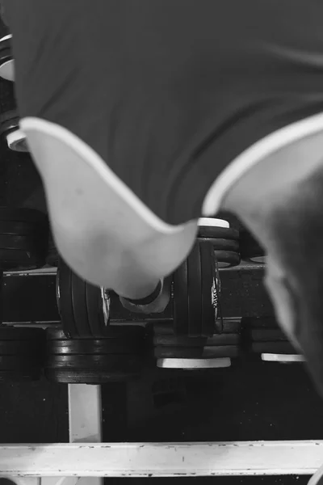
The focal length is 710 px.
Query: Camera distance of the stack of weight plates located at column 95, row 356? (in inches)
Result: 59.3 in from the camera.
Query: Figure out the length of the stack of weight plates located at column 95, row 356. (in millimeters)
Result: Somewhere around 210 mm.
